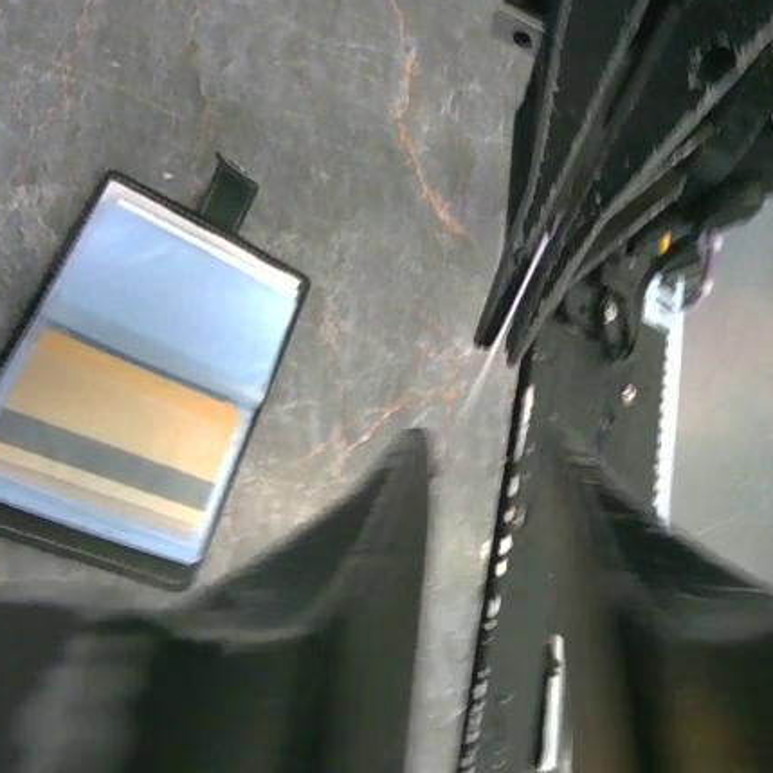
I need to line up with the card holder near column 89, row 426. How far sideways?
Left by 15.9 cm.

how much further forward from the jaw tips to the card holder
9.0 cm.

